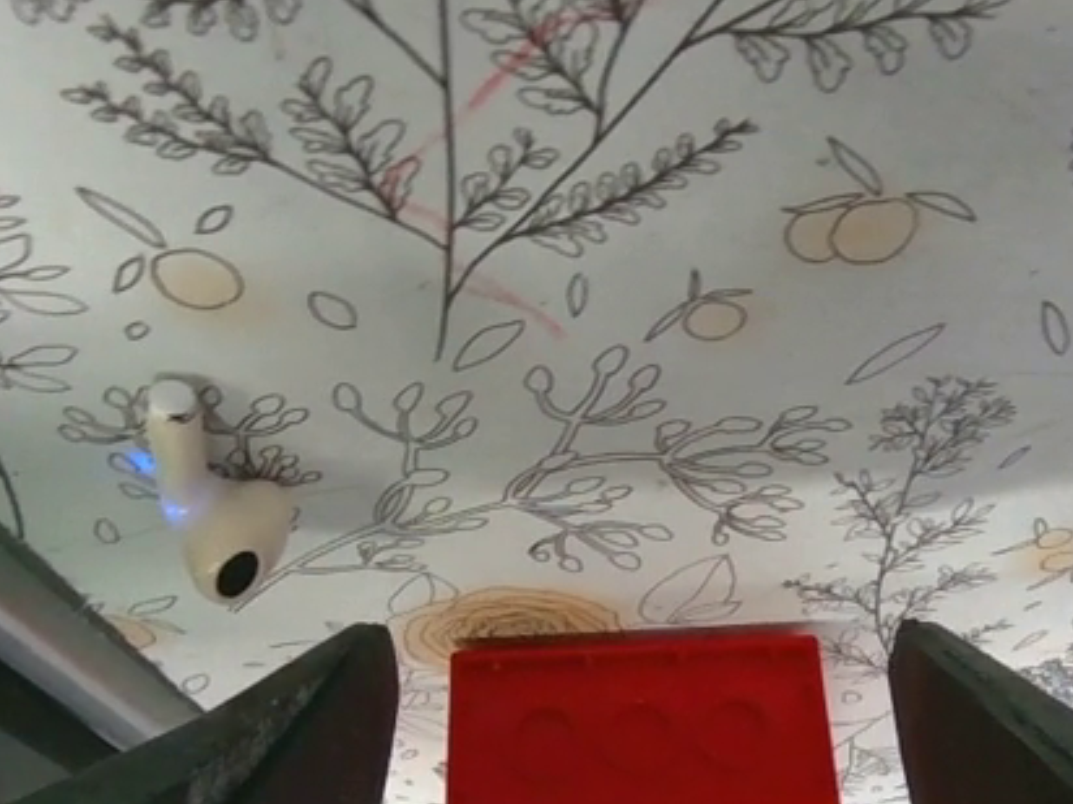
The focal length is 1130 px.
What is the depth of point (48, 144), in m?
0.100
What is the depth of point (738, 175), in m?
0.108
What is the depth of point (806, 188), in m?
0.110
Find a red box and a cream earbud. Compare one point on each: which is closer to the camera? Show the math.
Red box: pixel (639, 776), depth ~ 18.7 cm
Cream earbud: pixel (233, 516), depth ~ 14.3 cm
Compare the depths: 14.3 < 18.7
Closer to the camera: cream earbud
